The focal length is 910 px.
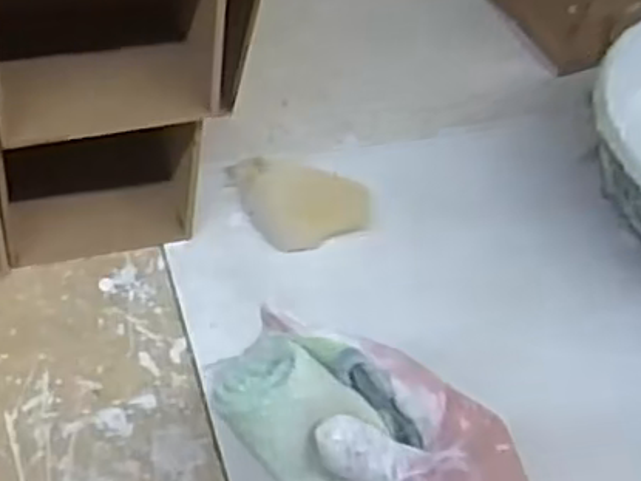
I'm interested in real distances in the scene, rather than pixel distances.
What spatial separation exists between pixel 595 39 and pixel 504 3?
0.270 ft

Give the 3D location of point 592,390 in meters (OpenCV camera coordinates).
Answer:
(0.178, 0.100, 0.669)

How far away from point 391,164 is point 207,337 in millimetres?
186

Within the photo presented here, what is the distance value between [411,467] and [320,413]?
0.137 feet

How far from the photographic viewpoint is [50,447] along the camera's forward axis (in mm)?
455

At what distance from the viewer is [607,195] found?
594mm

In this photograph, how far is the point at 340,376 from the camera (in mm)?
356

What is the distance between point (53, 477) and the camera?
447 mm

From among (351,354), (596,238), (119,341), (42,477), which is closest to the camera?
(351,354)

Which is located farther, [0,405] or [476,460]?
[0,405]

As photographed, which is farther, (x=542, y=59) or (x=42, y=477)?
(x=542, y=59)

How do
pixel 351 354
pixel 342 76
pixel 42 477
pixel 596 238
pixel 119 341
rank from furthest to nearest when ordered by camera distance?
1. pixel 342 76
2. pixel 596 238
3. pixel 119 341
4. pixel 42 477
5. pixel 351 354

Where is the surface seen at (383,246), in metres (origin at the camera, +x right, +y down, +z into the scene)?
(0.037, 0.004, 0.593)

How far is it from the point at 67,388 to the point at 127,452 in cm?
4.9

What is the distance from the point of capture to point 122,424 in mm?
473

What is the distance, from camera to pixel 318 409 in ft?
1.16

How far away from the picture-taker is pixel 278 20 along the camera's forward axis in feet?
2.39

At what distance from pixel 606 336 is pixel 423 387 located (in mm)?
308

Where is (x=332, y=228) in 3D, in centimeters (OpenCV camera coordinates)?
(0.6, -0.8, 56.5)

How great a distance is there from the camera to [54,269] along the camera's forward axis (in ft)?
1.72

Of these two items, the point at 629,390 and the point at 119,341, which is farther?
the point at 629,390

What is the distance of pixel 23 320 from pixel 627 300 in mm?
375

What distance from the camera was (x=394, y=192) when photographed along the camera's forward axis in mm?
615
